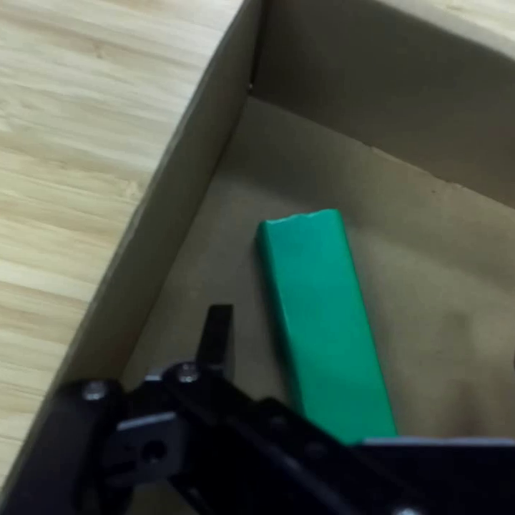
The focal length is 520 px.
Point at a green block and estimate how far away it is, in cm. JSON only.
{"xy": [337, 385], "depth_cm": 16.3}
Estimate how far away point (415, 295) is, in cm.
19.1
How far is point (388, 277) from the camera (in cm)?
19.1
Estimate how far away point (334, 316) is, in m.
0.17
